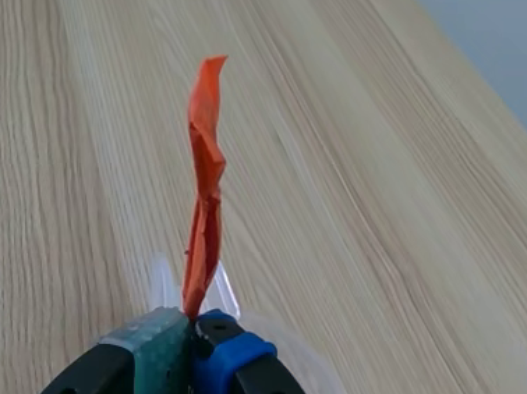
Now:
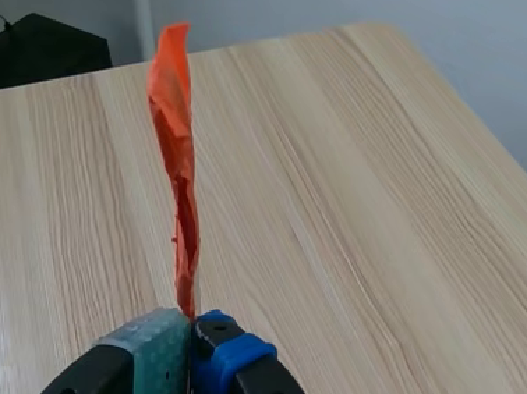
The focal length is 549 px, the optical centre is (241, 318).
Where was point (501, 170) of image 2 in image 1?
[500, 120]
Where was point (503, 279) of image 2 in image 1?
[510, 224]
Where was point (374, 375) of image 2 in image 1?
[372, 303]
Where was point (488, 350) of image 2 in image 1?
[498, 294]
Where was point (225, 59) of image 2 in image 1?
out of view
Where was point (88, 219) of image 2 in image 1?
[15, 72]
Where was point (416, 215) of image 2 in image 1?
[415, 144]
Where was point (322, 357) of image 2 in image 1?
[310, 274]
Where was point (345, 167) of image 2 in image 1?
[336, 82]
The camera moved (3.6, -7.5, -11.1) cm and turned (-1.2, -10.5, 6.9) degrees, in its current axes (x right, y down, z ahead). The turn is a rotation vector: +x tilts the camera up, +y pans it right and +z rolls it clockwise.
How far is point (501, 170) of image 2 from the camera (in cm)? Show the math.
Match in image 1: (500, 120)
Lens distortion: small
With the camera's turn undone = (500, 120) rotated by (1.2, 10.5, -6.9) degrees = (608, 44)
Shift in y = 44 − 170 = -126 px
Pixels from centre = 44 − 318 = -274 px
Depth = (focal length × move down − pixels from centre × move ahead) / shift = (549 × (-7.5) − (-274) × (-11.1)) / (-126) = (-4117.5 − 3041.4) / (-126) = -7158.9 / (-126) = 56.8 cm
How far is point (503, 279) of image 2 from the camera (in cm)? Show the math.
Match in image 1: (510, 224)
Lens distortion: small
With the camera's turn undone = (510, 224) rotated by (1.2, 10.5, -6.9) degrees = (634, 158)
Shift in x = 634 − 503 = 131 px
Pixels from centre = 634 − 241 = 393 px
Depth = (focal length × move right − pixels from centre × move ahead) / shift = (549 × 3.6 − 393 × (-11.1)) / 131 = (1976.4 − (-4362.3)) / 131 = 6338.7 / 131 = 48.4 cm
